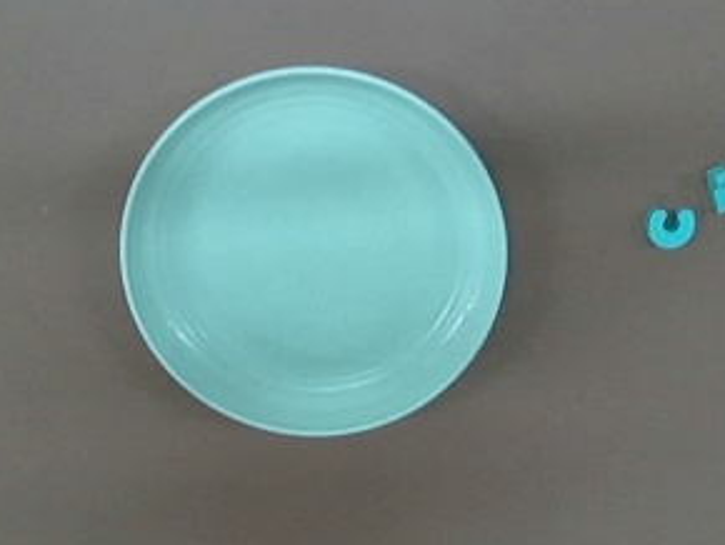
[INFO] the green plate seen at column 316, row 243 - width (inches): 8
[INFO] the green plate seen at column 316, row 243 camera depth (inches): 20
